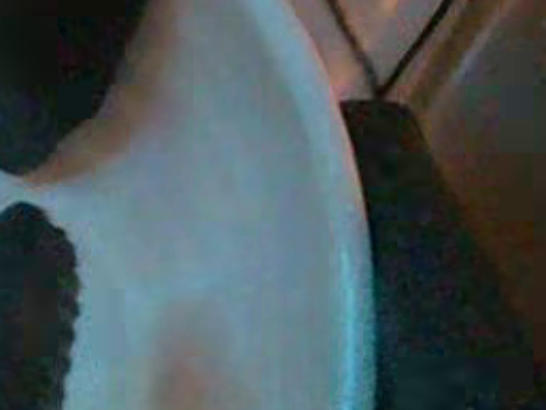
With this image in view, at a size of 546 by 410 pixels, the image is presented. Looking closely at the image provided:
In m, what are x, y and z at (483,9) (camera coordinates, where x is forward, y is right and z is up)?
(0.538, 0.123, 0.117)

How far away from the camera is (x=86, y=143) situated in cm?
13.5

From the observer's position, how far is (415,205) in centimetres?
8.1

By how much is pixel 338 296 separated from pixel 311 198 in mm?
12

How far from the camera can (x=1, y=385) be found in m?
0.066

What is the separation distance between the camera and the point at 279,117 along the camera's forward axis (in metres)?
0.093

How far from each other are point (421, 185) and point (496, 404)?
0.025 m

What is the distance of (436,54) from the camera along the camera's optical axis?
0.553 meters

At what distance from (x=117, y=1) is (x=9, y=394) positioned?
0.218ft

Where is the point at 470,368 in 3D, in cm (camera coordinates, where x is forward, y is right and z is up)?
(6.7, 1.4, -1.2)

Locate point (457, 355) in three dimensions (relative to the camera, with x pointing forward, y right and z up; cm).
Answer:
(6.8, 1.4, -1.1)

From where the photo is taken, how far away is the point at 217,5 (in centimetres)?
10.3

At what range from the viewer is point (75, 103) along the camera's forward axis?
4.92 inches

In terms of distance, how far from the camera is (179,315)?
0.418ft

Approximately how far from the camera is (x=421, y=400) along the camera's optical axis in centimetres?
6.8
